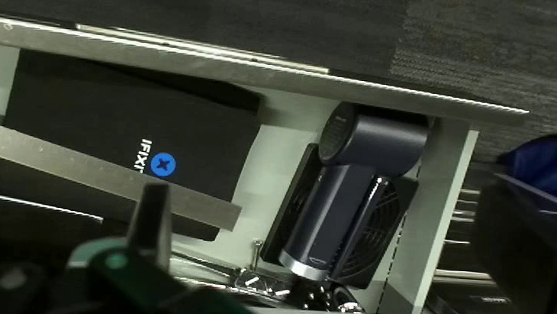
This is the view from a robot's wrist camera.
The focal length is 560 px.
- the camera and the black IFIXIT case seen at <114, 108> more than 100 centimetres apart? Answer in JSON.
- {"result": false}
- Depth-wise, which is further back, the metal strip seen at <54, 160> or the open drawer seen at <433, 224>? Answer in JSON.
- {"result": "open drawer"}
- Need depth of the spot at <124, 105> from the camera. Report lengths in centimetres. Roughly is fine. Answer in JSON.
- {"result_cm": 46}
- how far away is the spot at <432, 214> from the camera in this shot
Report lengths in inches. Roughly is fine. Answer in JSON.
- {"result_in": 24}
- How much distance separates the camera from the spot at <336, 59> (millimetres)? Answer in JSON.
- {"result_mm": 1463}
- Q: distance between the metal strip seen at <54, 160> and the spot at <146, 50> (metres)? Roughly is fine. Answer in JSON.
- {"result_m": 0.13}
